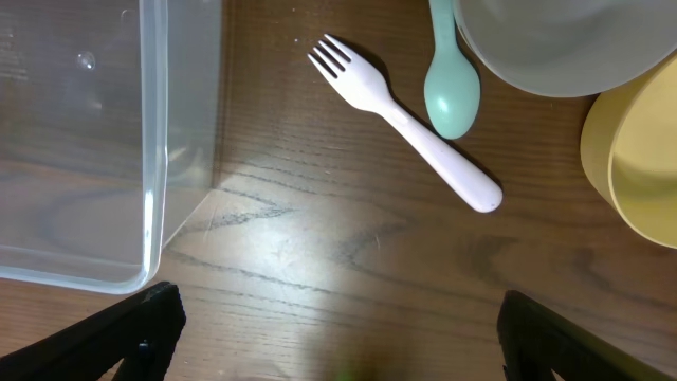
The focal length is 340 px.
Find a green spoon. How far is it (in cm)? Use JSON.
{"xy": [452, 80], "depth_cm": 20.4}
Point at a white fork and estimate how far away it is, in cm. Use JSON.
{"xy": [358, 83], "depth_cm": 20.6}
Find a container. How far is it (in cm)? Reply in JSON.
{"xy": [109, 62], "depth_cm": 21.9}
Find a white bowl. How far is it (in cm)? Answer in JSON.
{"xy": [565, 48], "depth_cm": 20.1}
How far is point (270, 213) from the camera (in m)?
0.249
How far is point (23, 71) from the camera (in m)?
0.223
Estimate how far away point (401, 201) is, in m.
0.241
